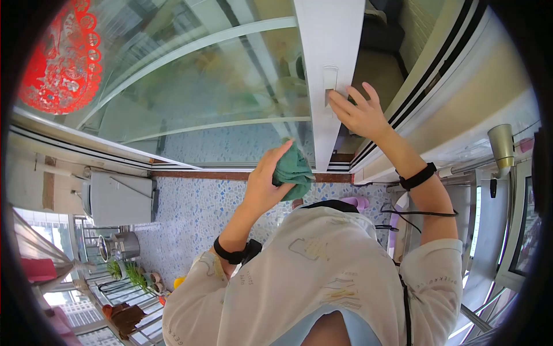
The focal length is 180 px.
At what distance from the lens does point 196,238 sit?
1.58m

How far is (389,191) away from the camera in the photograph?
4.172ft

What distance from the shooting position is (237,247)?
0.34m

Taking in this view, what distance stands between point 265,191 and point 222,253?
17.8 centimetres

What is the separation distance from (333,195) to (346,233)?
1.05m

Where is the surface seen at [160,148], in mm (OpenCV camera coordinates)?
(-1333, -275, 1713)

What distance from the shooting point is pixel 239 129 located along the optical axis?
1.63m

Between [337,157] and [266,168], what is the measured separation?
4.448 ft

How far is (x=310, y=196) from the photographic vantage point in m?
1.39

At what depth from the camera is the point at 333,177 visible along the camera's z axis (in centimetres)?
137.2

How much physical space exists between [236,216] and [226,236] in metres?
0.05

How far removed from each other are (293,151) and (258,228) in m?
1.25

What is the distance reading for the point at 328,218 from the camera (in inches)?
17.09

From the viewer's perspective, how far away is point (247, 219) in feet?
1.05

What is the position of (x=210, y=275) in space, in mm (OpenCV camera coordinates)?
(-120, 187, 268)

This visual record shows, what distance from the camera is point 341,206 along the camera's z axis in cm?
47.0

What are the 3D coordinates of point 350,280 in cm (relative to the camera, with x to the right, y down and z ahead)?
(11.2, 16.2, 21.4)
